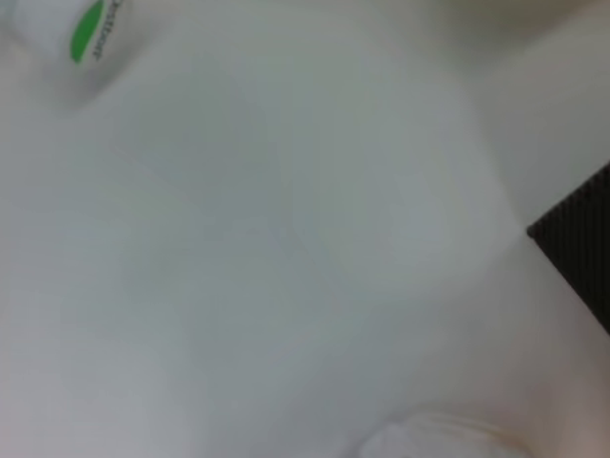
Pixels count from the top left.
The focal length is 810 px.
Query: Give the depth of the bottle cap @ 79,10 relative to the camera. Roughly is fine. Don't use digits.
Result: two hundred sixteen millimetres
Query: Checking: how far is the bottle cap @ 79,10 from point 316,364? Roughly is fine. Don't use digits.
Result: one hundred nineteen millimetres
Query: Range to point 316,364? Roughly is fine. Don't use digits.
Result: two hundred thirty-five millimetres
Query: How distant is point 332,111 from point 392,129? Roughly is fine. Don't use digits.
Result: twenty millimetres
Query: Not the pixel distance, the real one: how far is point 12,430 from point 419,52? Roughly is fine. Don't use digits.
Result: one hundred sixty-seven millimetres
